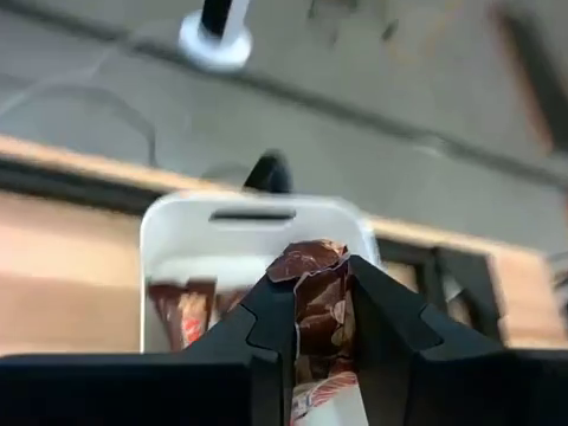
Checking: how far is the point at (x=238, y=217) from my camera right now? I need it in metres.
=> 0.24
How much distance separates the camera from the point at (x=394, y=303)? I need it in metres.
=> 0.07
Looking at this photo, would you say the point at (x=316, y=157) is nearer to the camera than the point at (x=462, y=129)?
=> Yes
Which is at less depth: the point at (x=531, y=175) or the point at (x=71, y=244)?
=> point at (x=71, y=244)
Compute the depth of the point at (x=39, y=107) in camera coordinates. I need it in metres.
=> 1.24
